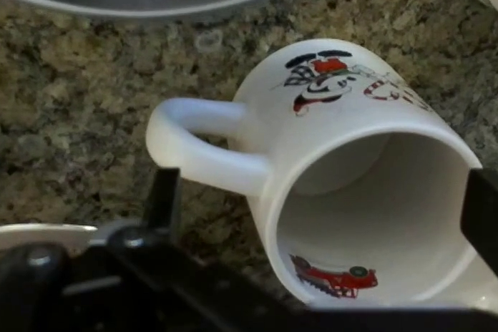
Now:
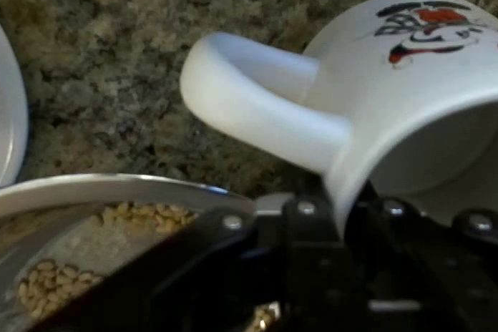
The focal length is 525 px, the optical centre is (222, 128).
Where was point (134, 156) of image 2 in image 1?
[81, 202]
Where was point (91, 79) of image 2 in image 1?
[45, 133]
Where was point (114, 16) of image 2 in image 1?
[69, 81]
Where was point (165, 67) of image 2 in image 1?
[112, 126]
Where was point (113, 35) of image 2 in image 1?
[67, 97]
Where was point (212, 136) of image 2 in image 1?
[151, 187]
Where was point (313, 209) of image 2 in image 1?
on the gripper
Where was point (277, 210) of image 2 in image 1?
on the gripper
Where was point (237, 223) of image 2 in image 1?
on the gripper
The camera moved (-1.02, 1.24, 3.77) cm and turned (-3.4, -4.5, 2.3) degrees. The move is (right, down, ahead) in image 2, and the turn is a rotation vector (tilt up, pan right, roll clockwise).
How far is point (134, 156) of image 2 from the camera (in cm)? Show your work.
Same point in image 1: (81, 202)
Lens distortion: small
Without the rotation = (81, 202) rotated by (3.4, 4.5, -2.3) degrees = (128, 174)
Shift in y = 174 - 156 = 18 px
Pixels from centre = 174 - 128 = 46 px
Depth = (focal length × move down - pixels from centre × move ahead) / shift = (525 × 1.24 - 46 × 3.77) / 18 = (651 - 173.42) / 18 = 477.58 / 18 = 26.5 cm
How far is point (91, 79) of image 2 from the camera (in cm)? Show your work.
Same point in image 1: (45, 133)
Lens distortion: small
Without the rotation = (45, 133) rotated by (3.4, 4.5, -2.3) degrees = (89, 108)
Shift in y = 108 - 79 = 29 px
Pixels from centre = 108 - 128 = -20 px
Depth = (focal length × move down - pixels from centre × move ahead) / shift = (525 × 1.24 - (-20) × 3.77) / 29 = (651 - (-75.4)) / 29 = 726.4 / 29 = 25.0 cm
